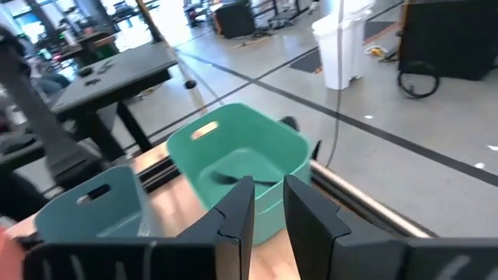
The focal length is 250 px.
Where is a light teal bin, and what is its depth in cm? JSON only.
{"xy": [236, 144], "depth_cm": 58.6}
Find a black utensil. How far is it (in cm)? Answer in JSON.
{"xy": [222, 179], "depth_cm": 53.8}
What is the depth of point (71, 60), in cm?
312.6
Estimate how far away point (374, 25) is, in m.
3.207
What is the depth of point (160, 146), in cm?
72.4
